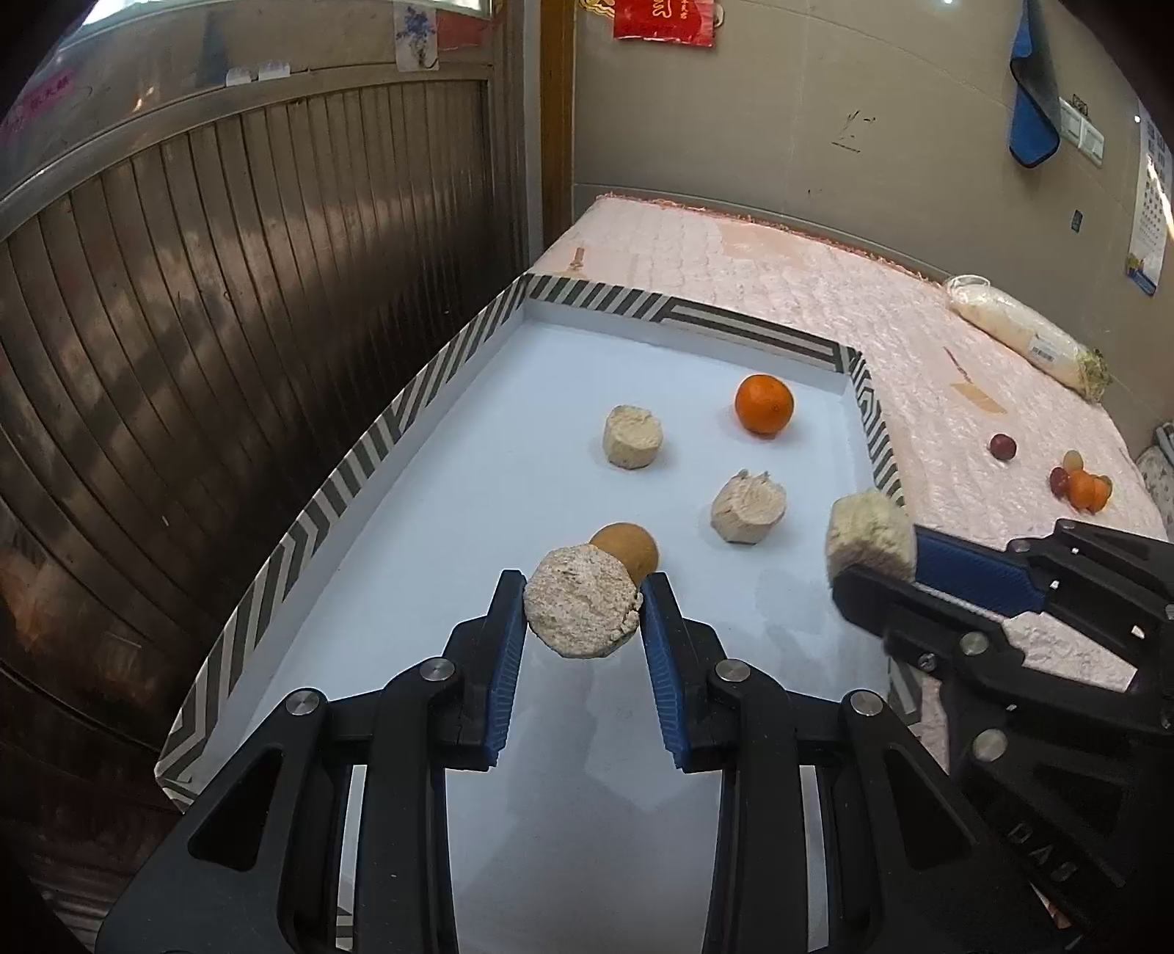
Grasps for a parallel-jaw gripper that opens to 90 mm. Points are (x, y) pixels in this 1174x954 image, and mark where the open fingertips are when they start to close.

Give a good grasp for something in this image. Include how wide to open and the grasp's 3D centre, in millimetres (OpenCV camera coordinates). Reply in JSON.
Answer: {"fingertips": [[727, 385], [759, 456]], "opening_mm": 57, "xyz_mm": [85, -32, 227]}

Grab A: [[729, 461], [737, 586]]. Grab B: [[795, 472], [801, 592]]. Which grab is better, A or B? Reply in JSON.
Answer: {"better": "A", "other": "misses"}

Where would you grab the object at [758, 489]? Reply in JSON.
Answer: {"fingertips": [[692, 492], [793, 545]]}

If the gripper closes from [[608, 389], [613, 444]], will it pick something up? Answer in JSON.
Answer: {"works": false, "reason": "finger_hits_object"}

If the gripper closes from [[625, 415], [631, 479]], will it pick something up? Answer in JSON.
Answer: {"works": true}

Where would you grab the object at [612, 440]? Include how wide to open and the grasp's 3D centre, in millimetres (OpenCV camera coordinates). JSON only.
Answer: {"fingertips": [[580, 443], [679, 447]], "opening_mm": 47, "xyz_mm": [24, -16, 213]}

